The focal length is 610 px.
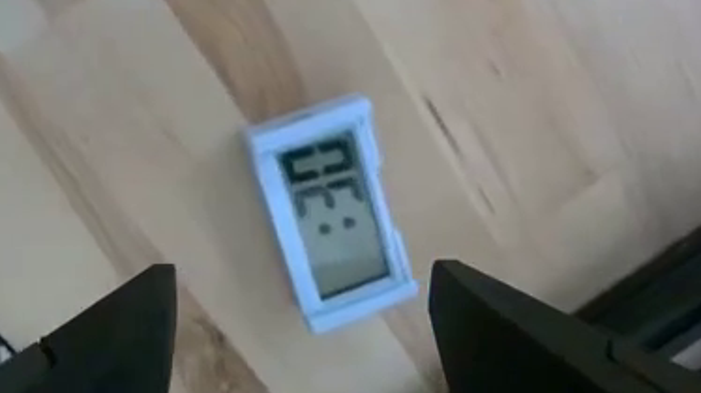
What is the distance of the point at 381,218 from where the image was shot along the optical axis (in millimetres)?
179

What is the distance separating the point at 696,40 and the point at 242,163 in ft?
0.489

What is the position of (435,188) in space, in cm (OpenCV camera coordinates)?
(2.6, -0.3, 19.9)

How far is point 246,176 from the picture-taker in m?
0.181

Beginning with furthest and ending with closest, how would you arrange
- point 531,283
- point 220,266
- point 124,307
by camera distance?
point 531,283, point 220,266, point 124,307

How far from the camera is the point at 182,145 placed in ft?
0.569

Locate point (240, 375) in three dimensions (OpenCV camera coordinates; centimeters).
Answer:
(-3.6, 5.9, 19.9)

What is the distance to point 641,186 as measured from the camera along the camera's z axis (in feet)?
0.720

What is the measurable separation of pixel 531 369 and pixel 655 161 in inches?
6.40

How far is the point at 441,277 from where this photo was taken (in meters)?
0.105

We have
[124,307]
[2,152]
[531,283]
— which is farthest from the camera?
[531,283]

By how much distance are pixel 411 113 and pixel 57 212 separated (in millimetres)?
110

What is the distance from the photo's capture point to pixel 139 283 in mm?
92

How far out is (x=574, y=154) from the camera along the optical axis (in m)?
0.209

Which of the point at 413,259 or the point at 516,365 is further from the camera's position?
the point at 413,259

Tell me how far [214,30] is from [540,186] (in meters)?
0.115

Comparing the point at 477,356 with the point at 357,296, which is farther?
the point at 357,296

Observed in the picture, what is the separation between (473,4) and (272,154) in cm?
7.6

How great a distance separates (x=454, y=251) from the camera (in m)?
0.207

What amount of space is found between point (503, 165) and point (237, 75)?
3.52 inches

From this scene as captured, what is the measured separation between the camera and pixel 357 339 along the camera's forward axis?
20.5 cm

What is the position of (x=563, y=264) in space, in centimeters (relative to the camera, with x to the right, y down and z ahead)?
(7.1, 2.3, 21.9)

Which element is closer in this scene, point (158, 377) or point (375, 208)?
point (158, 377)
